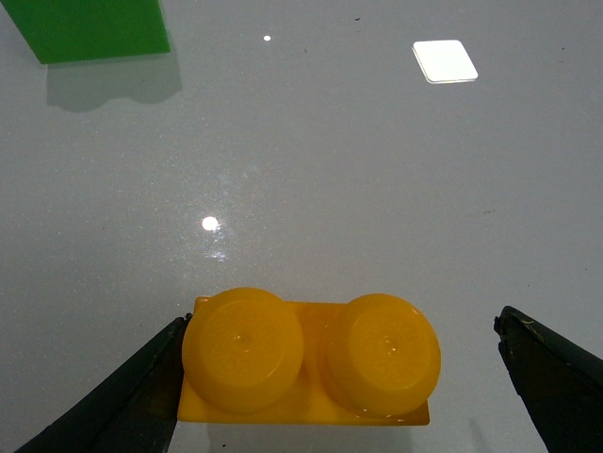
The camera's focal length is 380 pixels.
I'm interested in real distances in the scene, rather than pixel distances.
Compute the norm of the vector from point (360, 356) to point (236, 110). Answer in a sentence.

I get 6 inches.

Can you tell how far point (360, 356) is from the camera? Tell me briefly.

Close to 3 inches.

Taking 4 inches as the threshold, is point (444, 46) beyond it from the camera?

yes

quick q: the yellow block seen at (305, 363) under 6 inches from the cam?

yes

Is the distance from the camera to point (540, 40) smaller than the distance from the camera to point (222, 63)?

no

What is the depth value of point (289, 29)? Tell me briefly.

Estimated at 9 inches.

